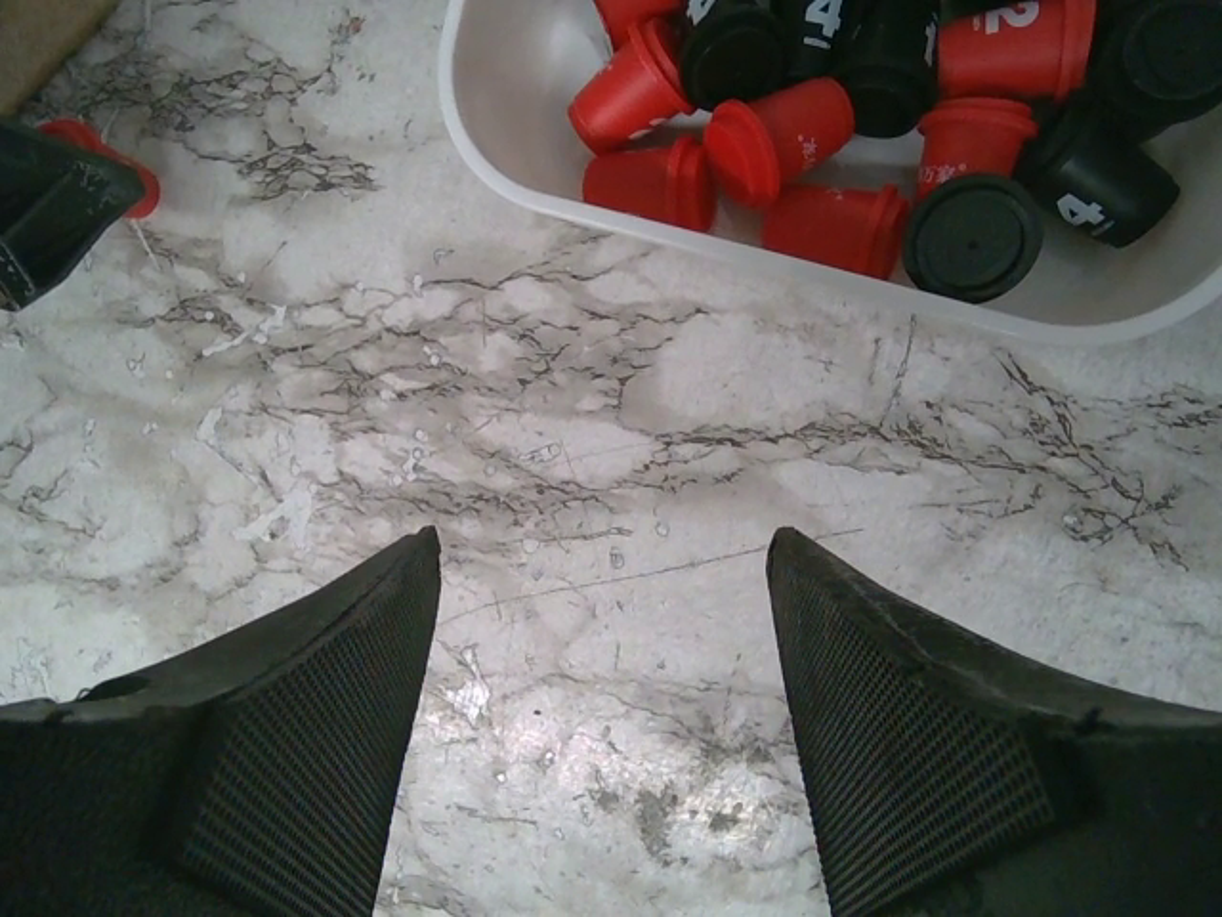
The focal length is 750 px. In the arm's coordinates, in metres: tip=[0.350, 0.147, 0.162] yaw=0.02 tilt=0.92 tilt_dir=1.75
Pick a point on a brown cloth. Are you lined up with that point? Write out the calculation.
Brown cloth: at (41, 42)
Going straight down, the gripper lands at: (683, 518)
Error right in the picture ≈ -0.290 m
Error up in the picture ≈ 0.216 m
Picture right, in the arm's axes = (cos(yaw), sin(yaw)) = (cos(0.02), sin(0.02)) = (1.000, 0.020)
Picture up, in the arm's axes = (-sin(yaw), cos(yaw)) = (-0.020, 1.000)
Move = error right × picture right + error up × picture up = -0.290 × (1.000, 0.020) + 0.216 × (-0.020, 1.000) = (-0.294, 0.210) m
Goal = tip + move = (0.350, 0.147) + (-0.294, 0.210) = (0.056, 0.357) m
Length of the move = √((-0.294)² + 0.210²) = 0.361 m
Lined up (within 0.02 m)? 0.361 ≥ 0.02, so no
